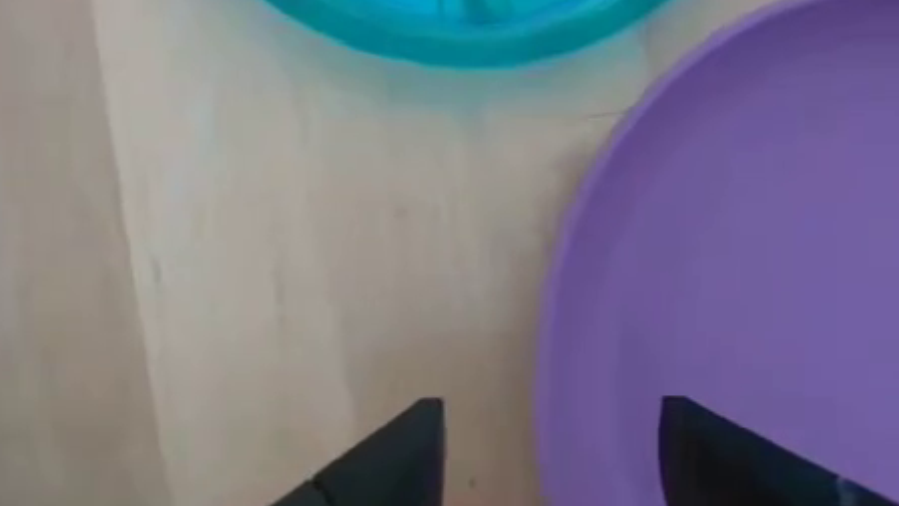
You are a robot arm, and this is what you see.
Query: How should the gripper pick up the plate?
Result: Pinch it gently by the rim and keep it level while lifting.
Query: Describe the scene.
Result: A pale wooden surface is seen from above, with a round purple plate partly in view on the right. The curved edge of a translucent turquoise item shows at the top. Two dark gripper fingers reach in from the bottom.
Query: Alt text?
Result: Gripper over a purple plate and turquoise item
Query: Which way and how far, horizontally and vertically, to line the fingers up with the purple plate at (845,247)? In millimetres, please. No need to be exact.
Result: Adjust 80 millimetres to the right and 13 millimetres up.
